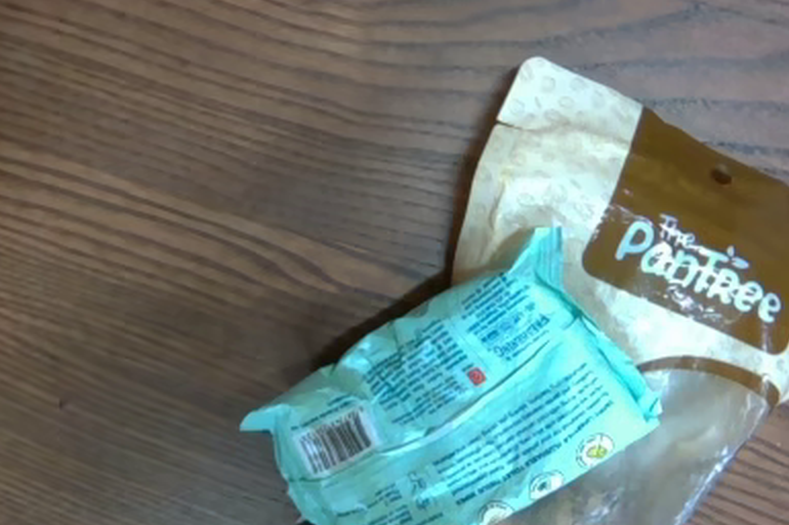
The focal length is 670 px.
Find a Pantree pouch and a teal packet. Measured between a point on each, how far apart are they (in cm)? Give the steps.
Pantree pouch: pixel (728, 286), depth ≈ 20.9 cm
Teal packet: pixel (482, 398), depth ≈ 21.8 cm
Offset in the image plane ≈ 8.5 cm
Depth offset = 21.8 − 20.9 = 0.9 cm
Distance = √(offset in the image plane² + depth offset²) = √(8.5² + 0.9²) = 8.5 cm
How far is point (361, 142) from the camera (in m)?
0.254
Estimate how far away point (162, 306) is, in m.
0.271
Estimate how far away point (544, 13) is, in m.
0.241
